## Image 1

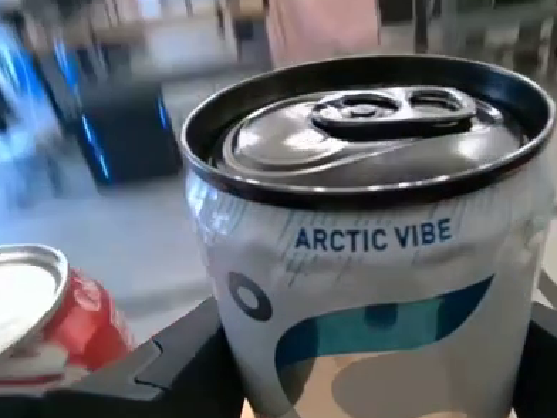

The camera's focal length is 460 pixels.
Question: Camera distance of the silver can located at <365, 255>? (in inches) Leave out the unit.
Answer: 2.3

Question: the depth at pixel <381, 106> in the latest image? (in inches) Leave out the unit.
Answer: 3.2

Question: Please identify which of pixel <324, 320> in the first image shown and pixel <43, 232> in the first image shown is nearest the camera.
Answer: pixel <324, 320> in the first image shown

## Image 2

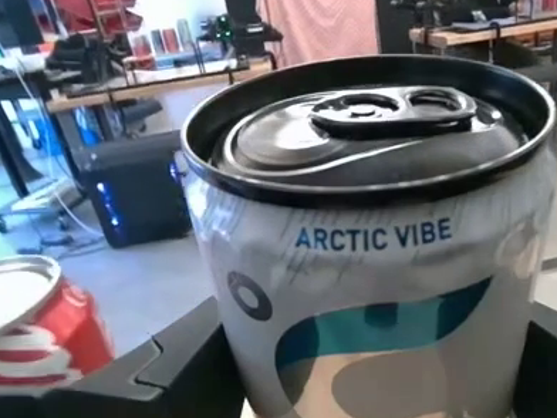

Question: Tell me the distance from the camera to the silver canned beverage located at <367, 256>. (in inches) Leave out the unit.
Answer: 2.3

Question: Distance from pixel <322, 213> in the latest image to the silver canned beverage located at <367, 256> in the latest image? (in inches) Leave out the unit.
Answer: 0.3

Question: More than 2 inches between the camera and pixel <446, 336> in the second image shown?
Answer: Yes

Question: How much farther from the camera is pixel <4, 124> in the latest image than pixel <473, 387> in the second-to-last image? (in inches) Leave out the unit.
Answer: 139.3

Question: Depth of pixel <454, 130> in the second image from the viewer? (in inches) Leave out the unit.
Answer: 2.8

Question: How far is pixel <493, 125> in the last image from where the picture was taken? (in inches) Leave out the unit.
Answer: 2.8

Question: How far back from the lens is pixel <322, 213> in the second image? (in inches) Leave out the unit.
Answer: 2.3

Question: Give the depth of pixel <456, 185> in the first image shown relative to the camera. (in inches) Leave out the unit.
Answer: 2.2

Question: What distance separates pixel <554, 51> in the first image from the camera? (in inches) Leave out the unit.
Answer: 126.9

